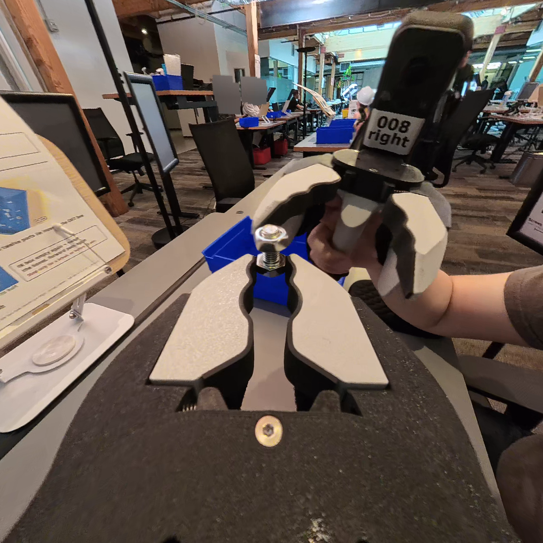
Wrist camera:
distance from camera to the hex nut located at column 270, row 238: 0.12 m.
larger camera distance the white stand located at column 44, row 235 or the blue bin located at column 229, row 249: The blue bin.
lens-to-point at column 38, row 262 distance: 0.32 m.
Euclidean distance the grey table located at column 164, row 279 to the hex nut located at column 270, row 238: 0.54 m.
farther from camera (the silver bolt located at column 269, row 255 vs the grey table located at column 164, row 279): The grey table.
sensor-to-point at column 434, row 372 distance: 0.37 m.
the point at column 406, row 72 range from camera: 0.15 m.
